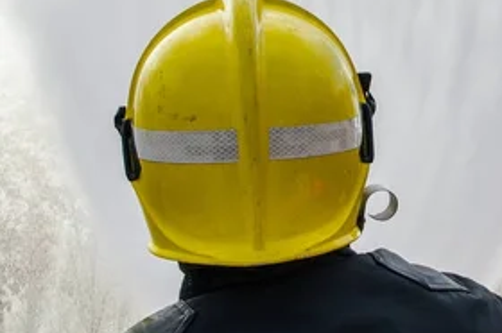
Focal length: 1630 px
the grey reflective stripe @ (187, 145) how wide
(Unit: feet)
0.1 feet

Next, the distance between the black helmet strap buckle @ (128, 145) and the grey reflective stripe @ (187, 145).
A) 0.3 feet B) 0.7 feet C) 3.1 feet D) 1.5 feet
A

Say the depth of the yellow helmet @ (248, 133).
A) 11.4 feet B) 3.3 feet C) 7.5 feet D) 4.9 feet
D

